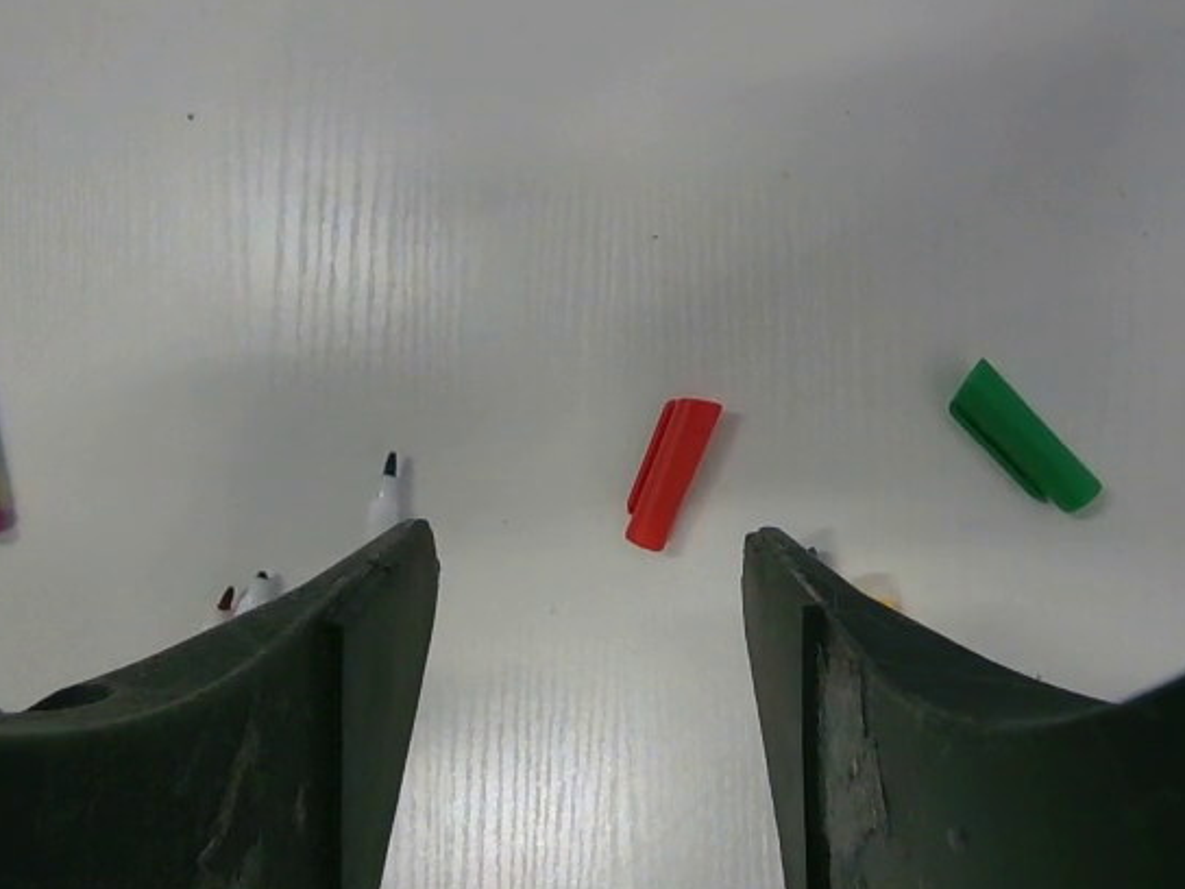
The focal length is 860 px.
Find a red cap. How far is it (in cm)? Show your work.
Position in the image: (669, 471)
Edges: (636, 544), (697, 399)
Size in the image = sqrt((697 - 636)^2 + (544 - 399)^2) = 157 px
Actual size: about 4.1 cm
Depth = focal length * actual size / size in the image = 860 * 4.1 / 157 = 22.5 cm
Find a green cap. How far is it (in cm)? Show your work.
Position in the image: (1024, 434)
Edges: (963, 382), (1087, 507)
Size in the image = sqrt((1087 - 963)^2 + (507 - 382)^2) = 176 px
Actual size: about 4.1 cm
Depth = focal length * actual size / size in the image = 860 * 4.1 / 176 = 20.0 cm
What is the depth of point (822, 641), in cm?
9.8
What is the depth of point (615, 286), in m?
0.233
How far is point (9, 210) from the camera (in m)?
0.270
